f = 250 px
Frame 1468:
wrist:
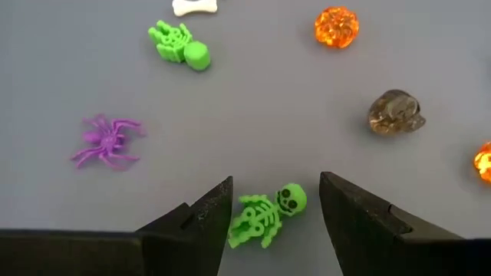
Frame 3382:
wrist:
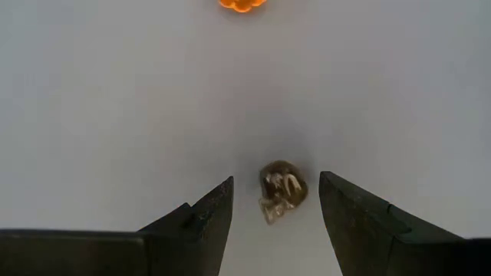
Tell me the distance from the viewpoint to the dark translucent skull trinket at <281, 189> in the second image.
0.103m
